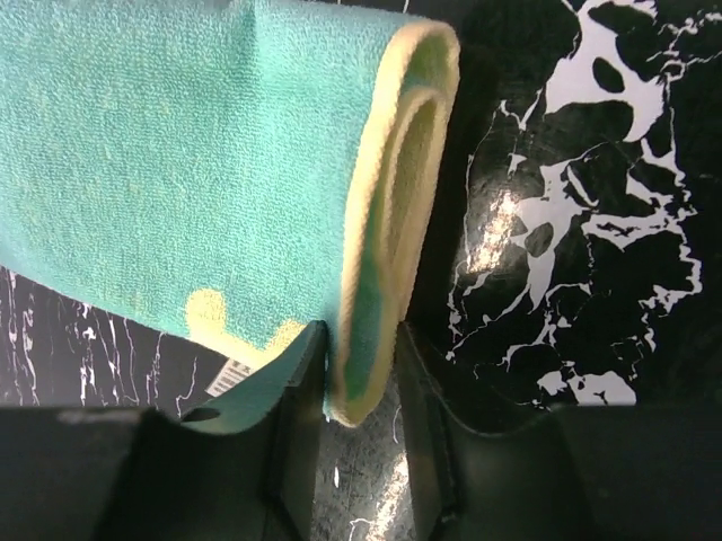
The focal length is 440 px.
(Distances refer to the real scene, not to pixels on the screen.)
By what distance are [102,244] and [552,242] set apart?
170 millimetres

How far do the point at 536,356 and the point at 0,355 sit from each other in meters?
0.59

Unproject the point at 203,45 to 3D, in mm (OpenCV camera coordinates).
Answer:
(-51, -73, 138)

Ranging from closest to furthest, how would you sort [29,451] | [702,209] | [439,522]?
[29,451] < [439,522] < [702,209]

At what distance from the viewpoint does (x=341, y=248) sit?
0.13m

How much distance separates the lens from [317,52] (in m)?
0.12

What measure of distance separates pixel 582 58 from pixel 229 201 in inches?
4.49

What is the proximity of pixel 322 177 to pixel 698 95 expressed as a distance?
0.09 meters

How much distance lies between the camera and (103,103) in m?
0.16

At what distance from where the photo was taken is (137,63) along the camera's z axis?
149 millimetres

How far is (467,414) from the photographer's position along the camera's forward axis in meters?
0.07

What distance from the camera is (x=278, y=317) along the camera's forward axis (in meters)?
0.15

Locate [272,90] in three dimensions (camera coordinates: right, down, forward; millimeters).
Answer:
(-28, -56, 133)

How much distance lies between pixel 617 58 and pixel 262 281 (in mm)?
120

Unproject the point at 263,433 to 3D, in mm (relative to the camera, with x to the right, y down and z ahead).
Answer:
(-14, 22, 61)

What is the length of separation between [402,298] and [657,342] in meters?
0.07

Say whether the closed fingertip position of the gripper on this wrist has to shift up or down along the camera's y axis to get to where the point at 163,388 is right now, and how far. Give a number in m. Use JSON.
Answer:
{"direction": "down", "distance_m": 0.051}

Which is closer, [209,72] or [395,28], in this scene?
[395,28]

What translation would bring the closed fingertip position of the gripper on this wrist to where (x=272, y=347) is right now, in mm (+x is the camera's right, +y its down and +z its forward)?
(-31, 6, 9)

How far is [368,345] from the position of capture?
0.13 metres

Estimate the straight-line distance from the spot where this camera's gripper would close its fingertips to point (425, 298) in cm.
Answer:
2.5

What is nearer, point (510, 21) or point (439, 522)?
point (439, 522)

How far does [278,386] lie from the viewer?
3.57 inches

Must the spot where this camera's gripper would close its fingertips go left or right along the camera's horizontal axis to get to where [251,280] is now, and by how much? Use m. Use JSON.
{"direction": "left", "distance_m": 0.039}

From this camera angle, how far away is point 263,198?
14.5cm

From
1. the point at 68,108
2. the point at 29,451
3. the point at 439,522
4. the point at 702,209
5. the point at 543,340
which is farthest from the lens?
the point at 68,108

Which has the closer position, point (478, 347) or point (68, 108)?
point (478, 347)
